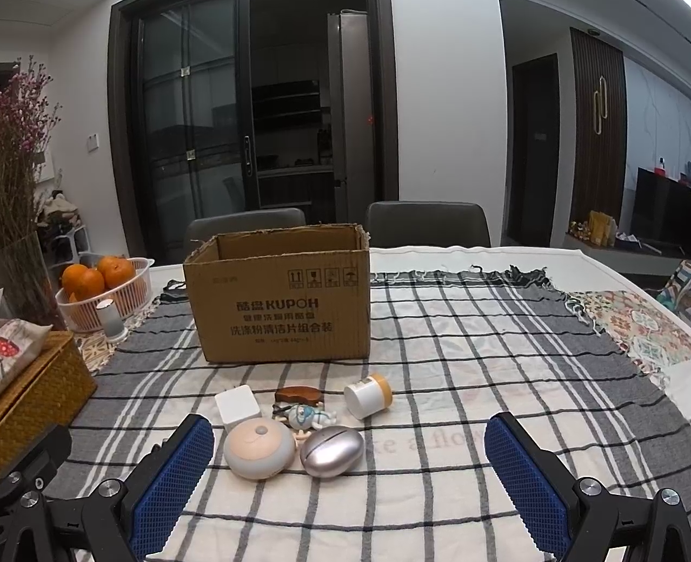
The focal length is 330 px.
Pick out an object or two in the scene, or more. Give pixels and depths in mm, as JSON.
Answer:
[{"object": "round cream gadget", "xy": [260, 445], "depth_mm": 271}, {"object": "small white jar", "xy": [367, 396], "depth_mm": 327}, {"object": "worktop", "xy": [450, 516], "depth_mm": 221}, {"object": "silver egg-shaped case", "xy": [333, 450], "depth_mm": 270}, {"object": "white square block", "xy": [238, 404], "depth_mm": 335}, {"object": "little figurine", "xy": [307, 415], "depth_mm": 319}]

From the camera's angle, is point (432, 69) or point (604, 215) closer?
point (432, 69)

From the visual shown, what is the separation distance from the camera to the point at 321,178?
11.417 feet

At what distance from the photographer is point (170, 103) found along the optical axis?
1.49 m

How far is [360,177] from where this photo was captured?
5.994 feet

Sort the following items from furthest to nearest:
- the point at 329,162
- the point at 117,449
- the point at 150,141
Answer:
the point at 329,162
the point at 150,141
the point at 117,449

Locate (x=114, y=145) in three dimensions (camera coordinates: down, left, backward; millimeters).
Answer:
(-812, 1296, -1450)

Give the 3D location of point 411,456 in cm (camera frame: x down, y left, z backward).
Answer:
(16.9, -6.5, -28.8)

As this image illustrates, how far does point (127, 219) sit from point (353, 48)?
1.60 metres

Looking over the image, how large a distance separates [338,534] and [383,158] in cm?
162.8

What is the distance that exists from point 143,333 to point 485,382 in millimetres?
563

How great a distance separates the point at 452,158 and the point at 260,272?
148.2cm

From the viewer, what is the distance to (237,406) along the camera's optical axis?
331 millimetres

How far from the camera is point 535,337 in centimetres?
46.1

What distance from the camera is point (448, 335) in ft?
1.59

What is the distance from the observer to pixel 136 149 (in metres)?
1.57

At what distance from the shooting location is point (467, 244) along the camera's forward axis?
0.93 m

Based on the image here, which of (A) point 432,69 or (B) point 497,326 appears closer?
(B) point 497,326
